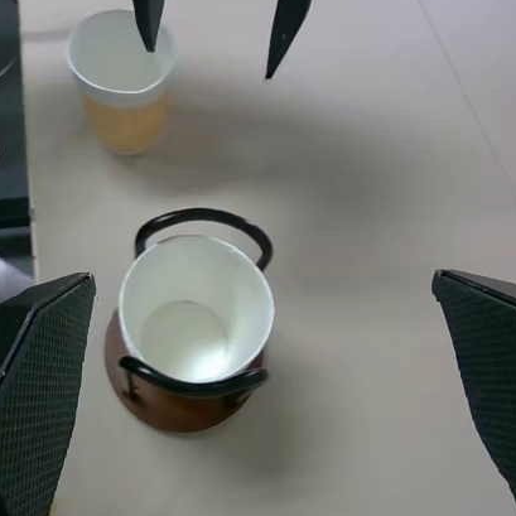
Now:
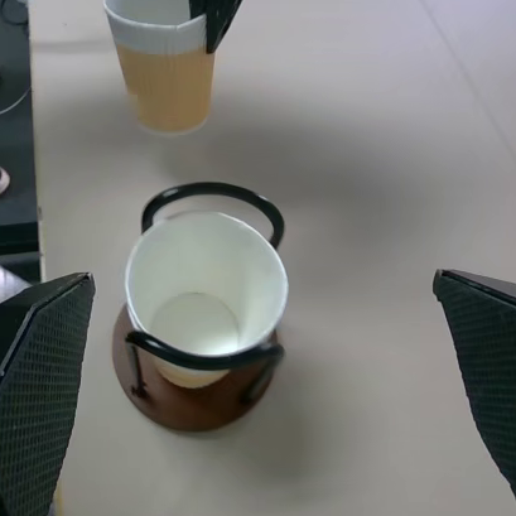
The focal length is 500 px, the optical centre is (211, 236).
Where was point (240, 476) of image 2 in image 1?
[226, 474]
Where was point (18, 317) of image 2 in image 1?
on the gripper
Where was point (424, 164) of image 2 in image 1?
[413, 167]
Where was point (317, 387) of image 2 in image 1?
[301, 390]
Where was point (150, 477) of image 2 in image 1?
[141, 475]
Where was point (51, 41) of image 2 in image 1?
[42, 30]
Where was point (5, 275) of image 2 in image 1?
out of view
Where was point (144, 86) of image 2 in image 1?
moved
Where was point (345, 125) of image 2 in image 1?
[337, 125]
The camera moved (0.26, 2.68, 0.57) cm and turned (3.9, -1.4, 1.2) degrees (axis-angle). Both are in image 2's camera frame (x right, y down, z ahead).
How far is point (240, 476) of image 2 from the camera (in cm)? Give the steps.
Same point in image 1: (226, 474)
Lens distortion: small
With the camera's turn undone = (226, 474) rotated by (-3.9, 1.4, -1.2) degrees = (245, 517)
Parallax in y = 517 - 476 = 41 px
Pixels from centre = 517 - 236 = 281 px
Depth = (focal length * move down - pixels from centre * move ahead) / parallax = (500 * 2.68 - 281 * 0.57) / 41 = (1340 - 160.17) / 41 = 1179.83 / 41 = 28.8 cm
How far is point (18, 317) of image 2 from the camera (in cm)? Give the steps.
Same point in image 1: it moves with the camera, so can't triangulate
Estimated depth ~ 7.5 cm
